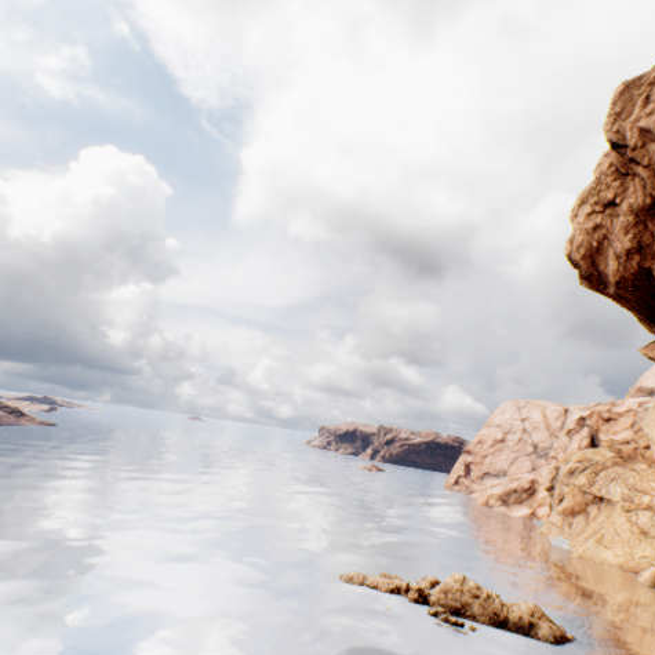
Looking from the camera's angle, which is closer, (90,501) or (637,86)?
(637,86)

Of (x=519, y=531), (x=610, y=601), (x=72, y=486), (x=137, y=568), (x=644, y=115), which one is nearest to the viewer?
(x=644, y=115)

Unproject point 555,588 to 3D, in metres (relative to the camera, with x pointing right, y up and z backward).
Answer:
(22.82, -26.30, -44.73)

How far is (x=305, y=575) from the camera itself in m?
37.7

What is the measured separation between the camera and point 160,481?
7047cm

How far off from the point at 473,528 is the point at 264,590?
47.3m

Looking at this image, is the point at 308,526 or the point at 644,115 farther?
the point at 308,526

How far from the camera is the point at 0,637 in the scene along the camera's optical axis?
22168 mm

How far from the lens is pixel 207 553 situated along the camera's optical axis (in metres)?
39.6

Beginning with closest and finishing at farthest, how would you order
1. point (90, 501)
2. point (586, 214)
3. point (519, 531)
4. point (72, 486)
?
point (586, 214) → point (90, 501) → point (72, 486) → point (519, 531)

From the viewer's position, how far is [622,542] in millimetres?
59537

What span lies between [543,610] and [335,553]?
19.1 metres

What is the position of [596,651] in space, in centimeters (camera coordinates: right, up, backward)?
(1883, -2281, -3125)

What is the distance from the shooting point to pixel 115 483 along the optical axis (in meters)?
64.3

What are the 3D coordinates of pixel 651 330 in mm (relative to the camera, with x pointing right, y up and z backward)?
(18351, -186, -25419)

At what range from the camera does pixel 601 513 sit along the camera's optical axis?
6683 centimetres

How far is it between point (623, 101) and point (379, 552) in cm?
4529

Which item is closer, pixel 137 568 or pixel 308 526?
pixel 137 568

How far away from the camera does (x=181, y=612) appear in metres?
27.6

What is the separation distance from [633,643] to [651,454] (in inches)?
2068

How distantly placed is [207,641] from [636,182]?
33062mm

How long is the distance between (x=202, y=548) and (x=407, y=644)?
21.2 meters

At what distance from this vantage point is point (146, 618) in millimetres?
26302
